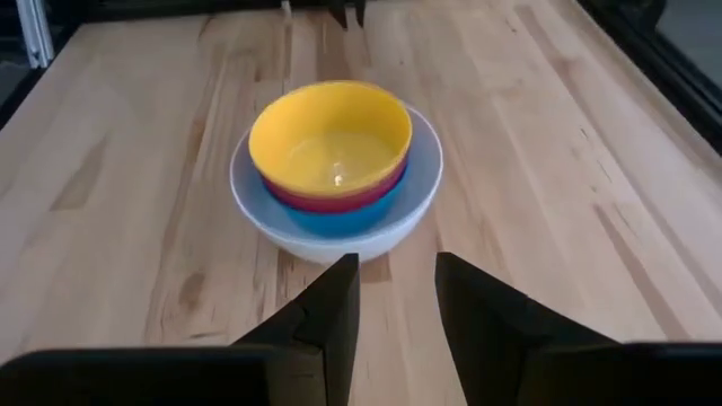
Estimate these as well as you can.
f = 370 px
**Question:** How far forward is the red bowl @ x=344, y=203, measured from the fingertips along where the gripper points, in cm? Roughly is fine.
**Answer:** 13cm.

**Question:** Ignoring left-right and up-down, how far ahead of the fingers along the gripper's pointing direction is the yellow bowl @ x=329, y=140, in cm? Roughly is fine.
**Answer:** 22cm.

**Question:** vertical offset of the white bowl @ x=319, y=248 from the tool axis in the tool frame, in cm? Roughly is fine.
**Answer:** Down 5cm.

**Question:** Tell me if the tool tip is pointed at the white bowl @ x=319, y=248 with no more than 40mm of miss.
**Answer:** No.

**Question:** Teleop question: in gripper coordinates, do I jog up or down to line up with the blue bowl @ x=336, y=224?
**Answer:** Down.

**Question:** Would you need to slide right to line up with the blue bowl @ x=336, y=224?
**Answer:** No.

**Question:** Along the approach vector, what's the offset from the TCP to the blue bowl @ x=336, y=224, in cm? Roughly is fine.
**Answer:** 14cm.

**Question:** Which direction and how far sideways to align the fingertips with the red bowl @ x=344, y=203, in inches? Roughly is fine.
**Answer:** Left 1in.

